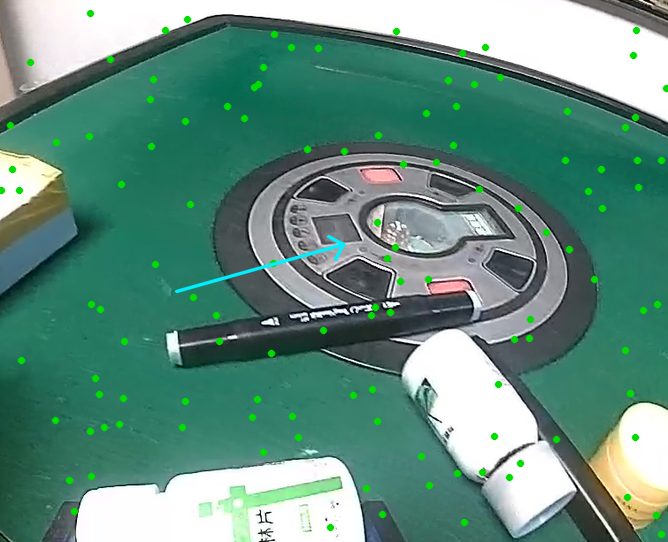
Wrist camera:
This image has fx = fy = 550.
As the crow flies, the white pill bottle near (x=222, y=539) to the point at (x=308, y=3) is 1.373m.
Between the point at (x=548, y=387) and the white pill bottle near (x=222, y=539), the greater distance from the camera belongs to the point at (x=548, y=387).
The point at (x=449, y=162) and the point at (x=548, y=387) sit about 0.207m from each other.
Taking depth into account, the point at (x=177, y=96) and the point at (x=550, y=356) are 0.389m apart.
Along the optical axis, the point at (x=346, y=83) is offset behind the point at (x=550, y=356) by 0.270m.
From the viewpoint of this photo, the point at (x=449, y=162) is 0.392m away.
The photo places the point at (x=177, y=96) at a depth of 0.474m.
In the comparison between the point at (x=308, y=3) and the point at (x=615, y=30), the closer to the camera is the point at (x=615, y=30).
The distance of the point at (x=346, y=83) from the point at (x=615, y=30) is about 0.888m.
